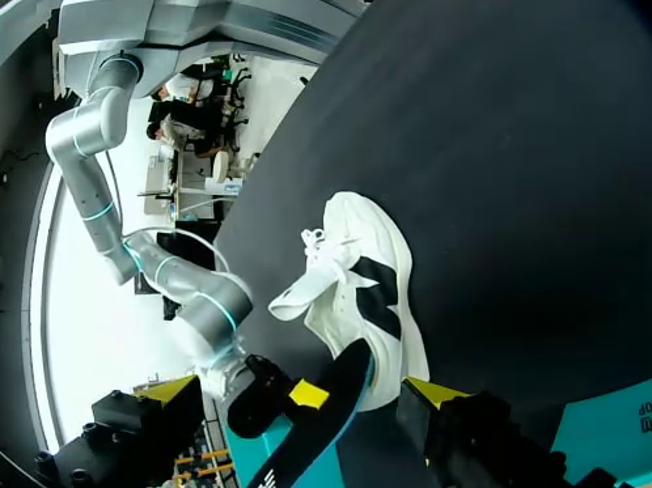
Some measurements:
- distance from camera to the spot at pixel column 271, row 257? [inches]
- 26.3 inches
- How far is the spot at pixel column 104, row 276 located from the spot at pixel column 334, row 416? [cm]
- 338.5 centimetres
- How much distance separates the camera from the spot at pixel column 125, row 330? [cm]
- 235.7 centimetres
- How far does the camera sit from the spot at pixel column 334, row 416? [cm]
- 22.8 centimetres
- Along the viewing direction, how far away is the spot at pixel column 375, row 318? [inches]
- 11.5 inches
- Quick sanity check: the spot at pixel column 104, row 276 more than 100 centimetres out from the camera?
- yes
